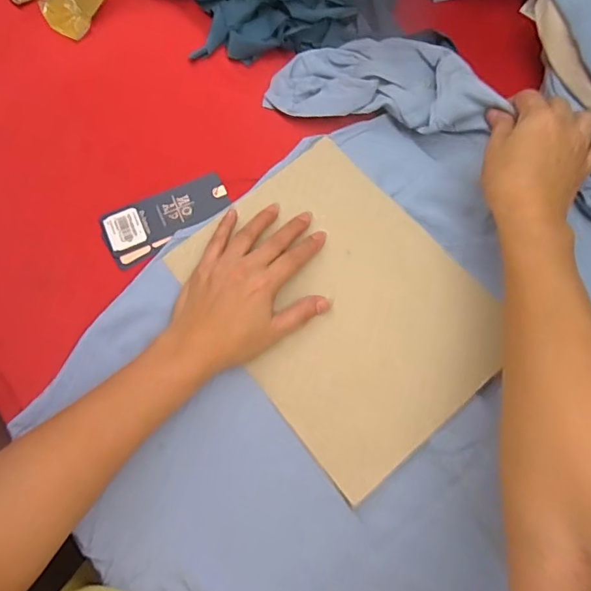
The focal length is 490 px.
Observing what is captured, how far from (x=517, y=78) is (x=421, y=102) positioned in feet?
0.38

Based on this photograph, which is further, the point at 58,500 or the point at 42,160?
the point at 42,160

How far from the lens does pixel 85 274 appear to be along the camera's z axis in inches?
18.94

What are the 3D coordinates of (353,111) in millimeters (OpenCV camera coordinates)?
(57, -183, 474)

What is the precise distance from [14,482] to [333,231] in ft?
1.02

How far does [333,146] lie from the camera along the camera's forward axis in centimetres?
47.8

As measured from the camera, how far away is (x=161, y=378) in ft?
1.22

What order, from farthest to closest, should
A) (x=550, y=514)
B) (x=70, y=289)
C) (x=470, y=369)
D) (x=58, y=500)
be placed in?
(x=70, y=289) → (x=470, y=369) → (x=58, y=500) → (x=550, y=514)

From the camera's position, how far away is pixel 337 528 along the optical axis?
0.41m

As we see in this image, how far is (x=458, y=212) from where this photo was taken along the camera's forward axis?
46.6cm

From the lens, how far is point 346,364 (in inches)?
17.08

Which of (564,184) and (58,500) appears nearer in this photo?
(58,500)

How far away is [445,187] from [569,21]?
187mm

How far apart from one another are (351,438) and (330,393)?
0.04m

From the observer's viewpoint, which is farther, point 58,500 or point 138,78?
point 138,78

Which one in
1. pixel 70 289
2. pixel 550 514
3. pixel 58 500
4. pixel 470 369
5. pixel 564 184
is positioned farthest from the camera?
pixel 70 289

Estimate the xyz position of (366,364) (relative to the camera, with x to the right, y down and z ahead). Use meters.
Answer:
(0.057, 0.054, 0.433)

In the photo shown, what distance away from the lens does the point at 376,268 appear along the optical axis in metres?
0.45

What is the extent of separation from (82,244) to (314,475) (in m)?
0.30

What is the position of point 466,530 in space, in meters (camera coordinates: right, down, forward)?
(0.123, 0.168, 0.405)

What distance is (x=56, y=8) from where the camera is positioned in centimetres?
49.3

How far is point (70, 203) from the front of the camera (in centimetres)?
47.4

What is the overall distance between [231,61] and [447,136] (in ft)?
0.78
